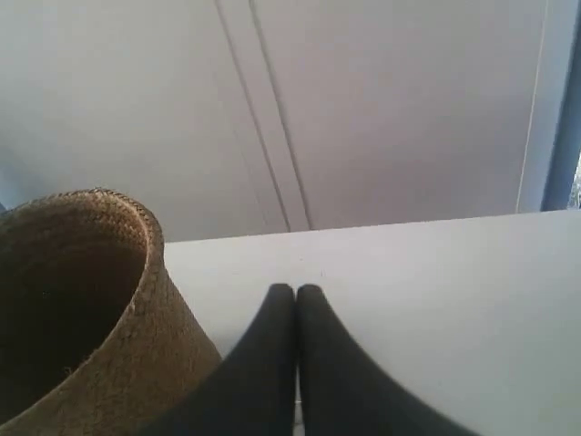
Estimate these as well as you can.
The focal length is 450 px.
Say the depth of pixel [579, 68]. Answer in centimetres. 80.8 cm
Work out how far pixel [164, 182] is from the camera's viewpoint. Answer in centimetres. 113.3 cm
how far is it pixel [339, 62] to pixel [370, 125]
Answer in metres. 0.155 m
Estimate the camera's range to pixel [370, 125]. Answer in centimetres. 94.8 cm
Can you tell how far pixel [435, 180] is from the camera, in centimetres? 102.6 cm
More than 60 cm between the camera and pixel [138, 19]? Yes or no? Yes
